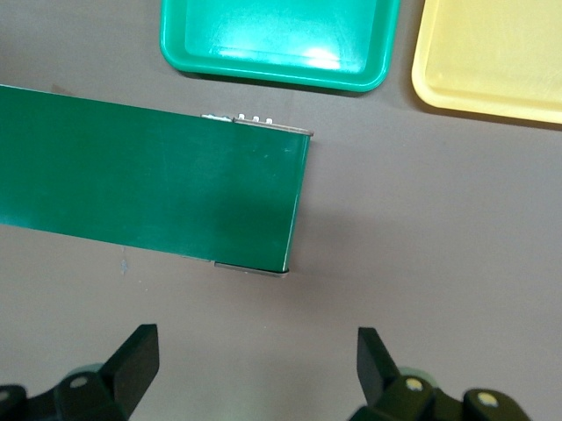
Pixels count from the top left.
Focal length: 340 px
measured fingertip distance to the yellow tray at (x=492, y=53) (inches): 15.8
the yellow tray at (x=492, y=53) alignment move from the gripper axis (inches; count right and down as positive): [+9.7, -8.3]
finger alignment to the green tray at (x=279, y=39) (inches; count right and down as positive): [+0.4, -9.0]
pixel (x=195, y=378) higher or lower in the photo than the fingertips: lower
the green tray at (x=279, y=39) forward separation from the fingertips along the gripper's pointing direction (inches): 9.9
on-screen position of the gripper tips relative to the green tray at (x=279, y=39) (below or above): below
